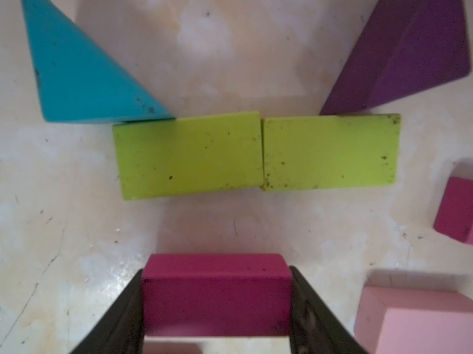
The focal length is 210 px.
| distance from camera to the skewed magenta brick at column 208, row 295 | 82 millimeters |
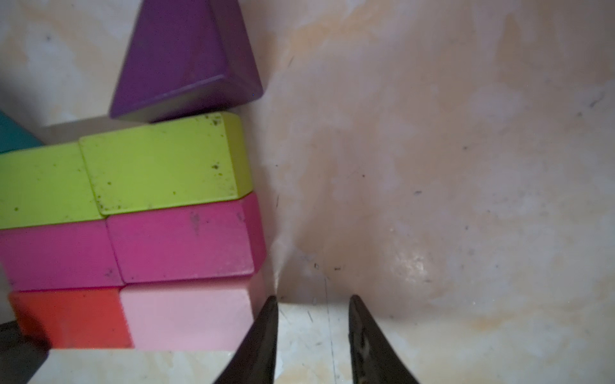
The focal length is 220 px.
| distance from camera to the pink brick at column 58, row 256 | 94 millimeters |
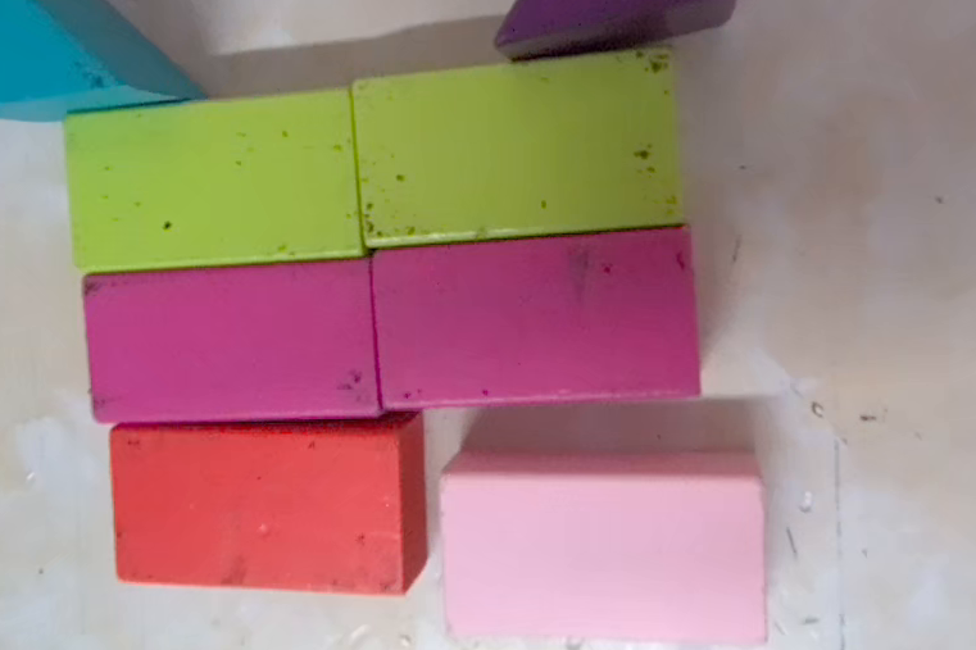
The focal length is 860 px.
| distance from camera to the lime brick at column 508, row 150 | 158 millimeters |
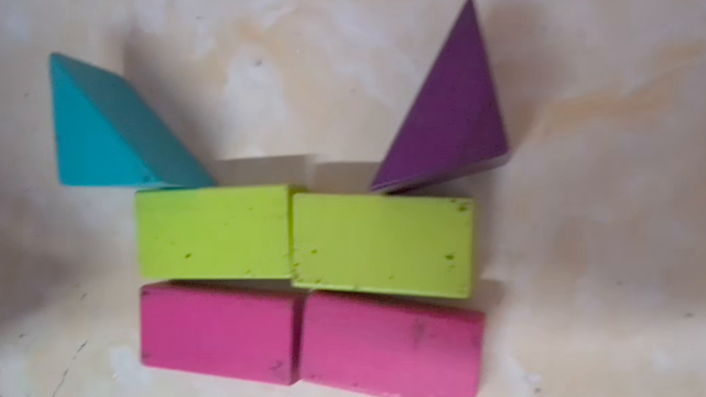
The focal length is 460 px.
| distance from camera to the lime brick at column 379, row 244 | 147 millimeters |
